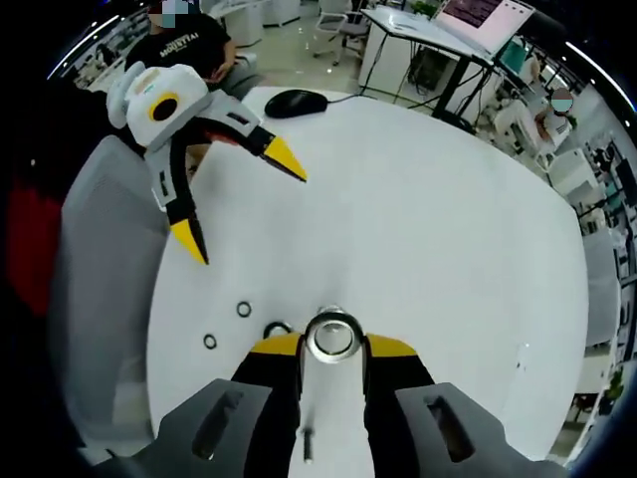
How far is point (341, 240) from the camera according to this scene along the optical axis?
0.816 ft

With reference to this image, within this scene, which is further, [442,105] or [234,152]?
[442,105]

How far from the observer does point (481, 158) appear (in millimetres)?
327

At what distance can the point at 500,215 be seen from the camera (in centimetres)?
28.6

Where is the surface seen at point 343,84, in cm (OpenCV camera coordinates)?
(16.6, -148.1, 155.2)

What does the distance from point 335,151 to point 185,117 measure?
0.21 m

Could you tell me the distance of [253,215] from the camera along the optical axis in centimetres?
25.1

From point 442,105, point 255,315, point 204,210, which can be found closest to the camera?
point 255,315

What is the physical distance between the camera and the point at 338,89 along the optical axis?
4.963ft

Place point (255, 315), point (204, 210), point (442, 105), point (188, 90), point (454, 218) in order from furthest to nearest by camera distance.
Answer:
point (442, 105), point (454, 218), point (204, 210), point (255, 315), point (188, 90)

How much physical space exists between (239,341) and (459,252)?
30.5 centimetres

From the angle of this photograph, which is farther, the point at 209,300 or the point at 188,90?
the point at 209,300

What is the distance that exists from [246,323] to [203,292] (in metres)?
0.07

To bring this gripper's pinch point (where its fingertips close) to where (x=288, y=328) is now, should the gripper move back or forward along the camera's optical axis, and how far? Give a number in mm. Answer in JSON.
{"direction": "forward", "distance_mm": 88}

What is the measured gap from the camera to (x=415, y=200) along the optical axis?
275 mm

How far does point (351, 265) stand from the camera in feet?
0.79

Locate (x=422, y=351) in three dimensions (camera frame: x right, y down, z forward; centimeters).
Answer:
(11.7, 13.0, 21.3)

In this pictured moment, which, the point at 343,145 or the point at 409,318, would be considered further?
the point at 343,145

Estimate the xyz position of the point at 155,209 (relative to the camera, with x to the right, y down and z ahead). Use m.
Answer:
(-0.255, -0.051, 0.237)

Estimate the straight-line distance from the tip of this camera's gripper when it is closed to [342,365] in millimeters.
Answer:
108

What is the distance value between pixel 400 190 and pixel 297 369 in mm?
267

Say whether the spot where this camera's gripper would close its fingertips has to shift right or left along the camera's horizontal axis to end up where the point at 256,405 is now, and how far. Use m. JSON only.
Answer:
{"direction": "left", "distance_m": 0.024}

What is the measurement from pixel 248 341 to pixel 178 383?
12.9cm

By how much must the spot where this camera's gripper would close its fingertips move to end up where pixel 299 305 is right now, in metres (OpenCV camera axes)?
(-0.033, 0.005, 0.097)

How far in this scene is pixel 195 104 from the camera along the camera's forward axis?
0.12 meters

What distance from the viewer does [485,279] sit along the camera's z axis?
0.810 feet

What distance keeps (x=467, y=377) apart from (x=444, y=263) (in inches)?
6.83
